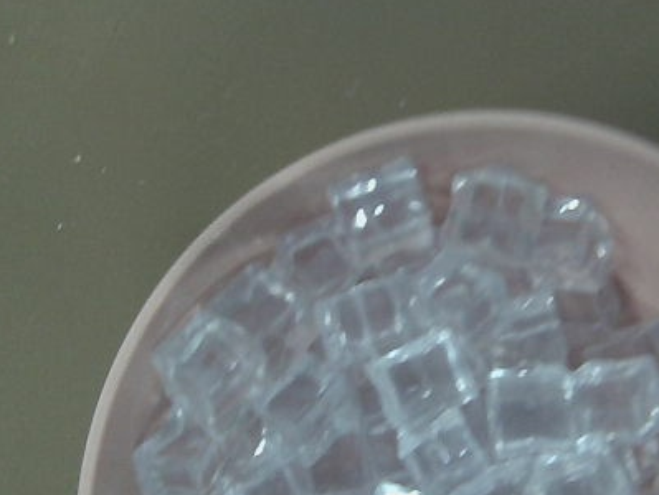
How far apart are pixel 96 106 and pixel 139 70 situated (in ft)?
0.075

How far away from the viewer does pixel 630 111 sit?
290 millimetres

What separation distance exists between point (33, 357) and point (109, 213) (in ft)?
0.210

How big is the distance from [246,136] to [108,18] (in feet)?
0.256

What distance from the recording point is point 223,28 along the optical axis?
319 millimetres

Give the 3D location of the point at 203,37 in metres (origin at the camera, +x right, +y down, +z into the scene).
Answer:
(-0.051, -0.086, 0.320)

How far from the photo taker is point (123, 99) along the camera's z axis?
0.320 metres

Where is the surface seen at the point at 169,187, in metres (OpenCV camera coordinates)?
(-0.064, -0.024, 0.312)

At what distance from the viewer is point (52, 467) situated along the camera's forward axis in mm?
308

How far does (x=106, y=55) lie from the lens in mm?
323

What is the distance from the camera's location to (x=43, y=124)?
0.322 metres

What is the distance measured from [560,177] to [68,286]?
0.640 ft

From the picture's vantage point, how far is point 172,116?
0.317 m

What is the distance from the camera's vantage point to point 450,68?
0.302 metres

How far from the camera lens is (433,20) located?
30.7 centimetres

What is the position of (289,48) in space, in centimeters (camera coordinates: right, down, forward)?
(-1.6, -8.1, 31.5)

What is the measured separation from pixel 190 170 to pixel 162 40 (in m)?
0.057
